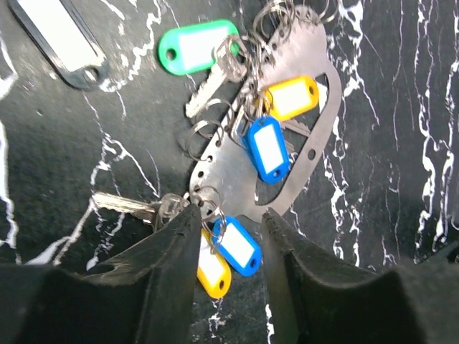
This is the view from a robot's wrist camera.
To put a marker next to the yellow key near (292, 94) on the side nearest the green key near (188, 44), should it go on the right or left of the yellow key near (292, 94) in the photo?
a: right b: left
b

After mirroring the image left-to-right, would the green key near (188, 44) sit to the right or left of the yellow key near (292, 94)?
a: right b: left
a

